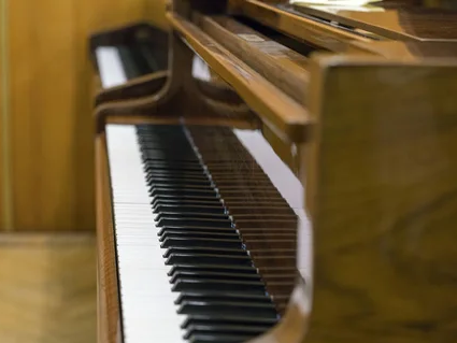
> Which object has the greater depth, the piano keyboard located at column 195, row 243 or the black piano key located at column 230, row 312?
the piano keyboard
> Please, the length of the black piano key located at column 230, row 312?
11 cm
